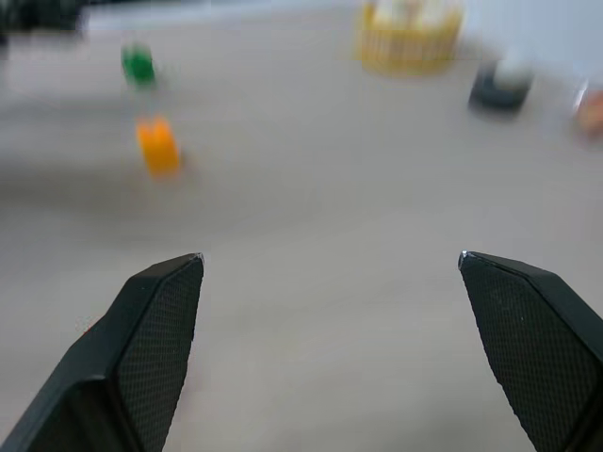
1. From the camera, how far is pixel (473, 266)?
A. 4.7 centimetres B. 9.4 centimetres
B
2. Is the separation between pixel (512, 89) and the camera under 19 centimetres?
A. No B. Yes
A
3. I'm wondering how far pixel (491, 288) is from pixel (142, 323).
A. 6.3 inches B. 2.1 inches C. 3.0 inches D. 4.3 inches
C
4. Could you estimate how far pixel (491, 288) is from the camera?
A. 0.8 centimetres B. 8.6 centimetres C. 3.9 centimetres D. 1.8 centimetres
B
